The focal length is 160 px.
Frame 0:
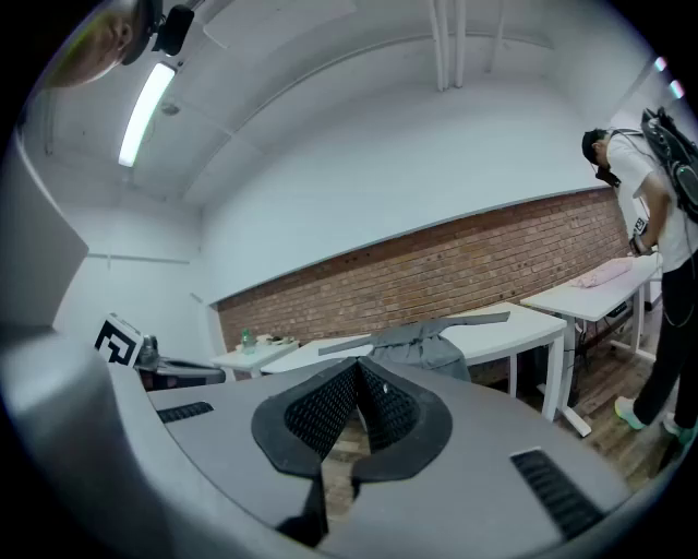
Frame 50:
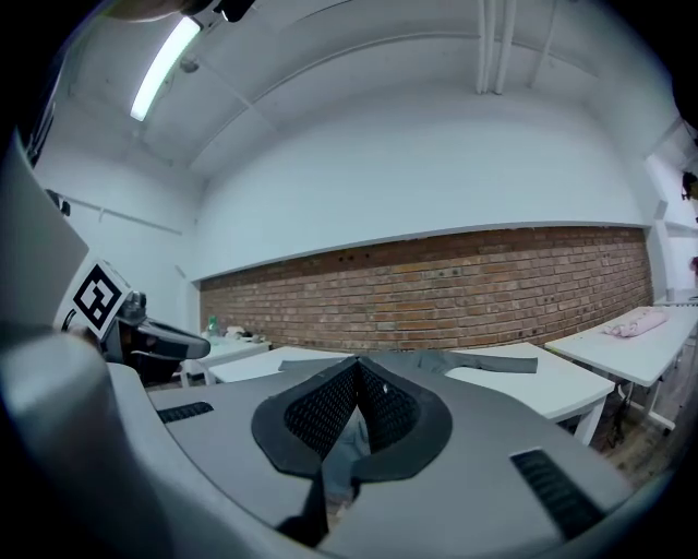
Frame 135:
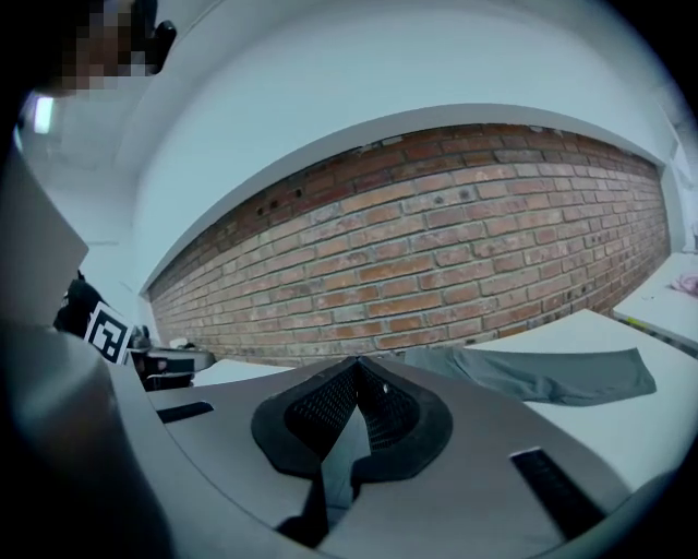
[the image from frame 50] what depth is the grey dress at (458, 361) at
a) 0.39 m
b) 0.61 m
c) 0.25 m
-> b
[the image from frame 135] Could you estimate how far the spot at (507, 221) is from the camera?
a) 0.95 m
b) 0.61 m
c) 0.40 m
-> c
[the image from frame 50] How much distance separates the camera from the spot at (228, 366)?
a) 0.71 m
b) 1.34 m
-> a
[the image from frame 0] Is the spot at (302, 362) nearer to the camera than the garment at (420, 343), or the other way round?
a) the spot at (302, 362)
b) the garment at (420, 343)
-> b
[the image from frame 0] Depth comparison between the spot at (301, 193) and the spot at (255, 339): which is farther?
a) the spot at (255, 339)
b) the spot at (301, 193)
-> a
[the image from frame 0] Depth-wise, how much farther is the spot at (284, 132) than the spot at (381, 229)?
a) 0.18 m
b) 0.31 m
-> b
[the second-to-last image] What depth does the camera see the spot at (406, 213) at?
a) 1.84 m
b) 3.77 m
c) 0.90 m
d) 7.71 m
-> c
